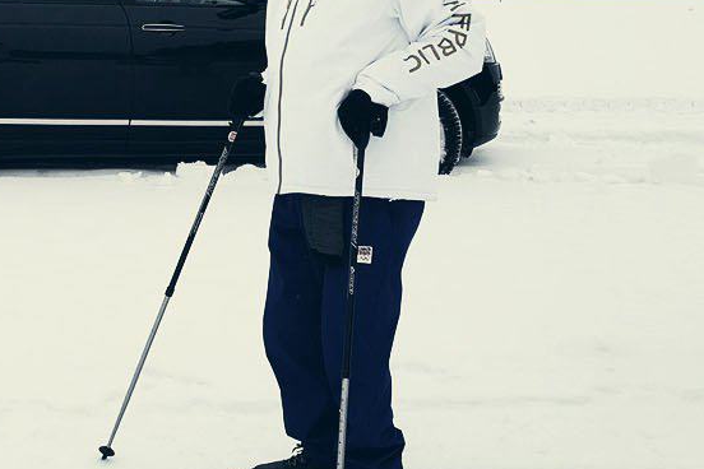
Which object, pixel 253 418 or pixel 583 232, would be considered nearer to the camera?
pixel 253 418

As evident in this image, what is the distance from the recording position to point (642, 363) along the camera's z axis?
542cm

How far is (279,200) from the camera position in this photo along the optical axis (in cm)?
394

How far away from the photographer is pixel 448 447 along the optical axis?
14.8 ft

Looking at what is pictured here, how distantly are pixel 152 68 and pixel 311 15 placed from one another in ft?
17.3

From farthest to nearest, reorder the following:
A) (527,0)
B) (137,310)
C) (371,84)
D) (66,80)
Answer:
1. (527,0)
2. (66,80)
3. (137,310)
4. (371,84)

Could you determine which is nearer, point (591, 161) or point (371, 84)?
point (371, 84)

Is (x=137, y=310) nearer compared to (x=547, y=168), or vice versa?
(x=137, y=310)

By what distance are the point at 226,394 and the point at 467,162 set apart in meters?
5.67

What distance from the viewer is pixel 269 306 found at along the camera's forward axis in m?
3.99

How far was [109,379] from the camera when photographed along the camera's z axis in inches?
196

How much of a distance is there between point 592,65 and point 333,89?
15.9 meters

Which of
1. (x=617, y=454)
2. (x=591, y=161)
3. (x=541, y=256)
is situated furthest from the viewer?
(x=591, y=161)

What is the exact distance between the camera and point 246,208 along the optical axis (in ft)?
27.3

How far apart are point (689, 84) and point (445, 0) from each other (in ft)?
45.9

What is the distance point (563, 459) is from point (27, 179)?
5.65 metres

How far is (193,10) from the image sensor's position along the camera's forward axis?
8939 mm

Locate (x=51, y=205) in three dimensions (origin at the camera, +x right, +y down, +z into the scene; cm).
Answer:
(-180, -17, 820)

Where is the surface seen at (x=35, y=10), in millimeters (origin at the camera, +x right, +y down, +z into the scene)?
(-2064, -1454, 8809)

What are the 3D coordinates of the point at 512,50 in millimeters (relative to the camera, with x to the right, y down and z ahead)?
(2405, -2772, 20664)

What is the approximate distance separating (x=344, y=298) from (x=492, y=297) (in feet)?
8.63

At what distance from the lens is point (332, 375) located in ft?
12.9

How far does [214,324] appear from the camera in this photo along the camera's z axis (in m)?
5.73
